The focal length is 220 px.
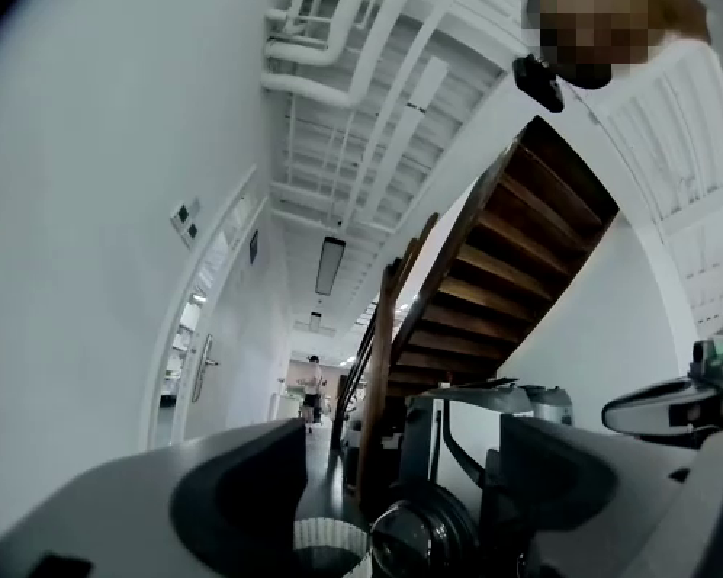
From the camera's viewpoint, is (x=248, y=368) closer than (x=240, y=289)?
No

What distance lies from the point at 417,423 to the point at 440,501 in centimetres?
57.1

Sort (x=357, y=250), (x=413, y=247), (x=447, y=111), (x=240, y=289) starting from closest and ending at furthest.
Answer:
1. (x=447, y=111)
2. (x=240, y=289)
3. (x=413, y=247)
4. (x=357, y=250)

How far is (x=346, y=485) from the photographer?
1.697m

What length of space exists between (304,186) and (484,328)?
205.3 cm

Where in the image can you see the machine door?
(418, 540)

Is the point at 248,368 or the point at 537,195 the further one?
the point at 248,368

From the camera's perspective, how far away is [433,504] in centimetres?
49.0

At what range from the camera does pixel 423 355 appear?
1978 mm

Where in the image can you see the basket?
(330, 568)

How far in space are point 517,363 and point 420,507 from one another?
6.016 ft

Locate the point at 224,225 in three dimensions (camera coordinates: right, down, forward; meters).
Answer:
(-0.735, -0.342, 1.109)

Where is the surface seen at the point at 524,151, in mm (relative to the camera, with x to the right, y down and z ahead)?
(927, -865, 988)

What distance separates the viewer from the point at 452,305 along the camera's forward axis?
1707 mm

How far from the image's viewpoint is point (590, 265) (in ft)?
4.115

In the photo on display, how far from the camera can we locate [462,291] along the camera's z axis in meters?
1.534

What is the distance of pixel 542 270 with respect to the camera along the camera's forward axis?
4.828ft

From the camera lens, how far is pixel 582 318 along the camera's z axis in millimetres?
1227

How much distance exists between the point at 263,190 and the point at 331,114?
2.337 feet
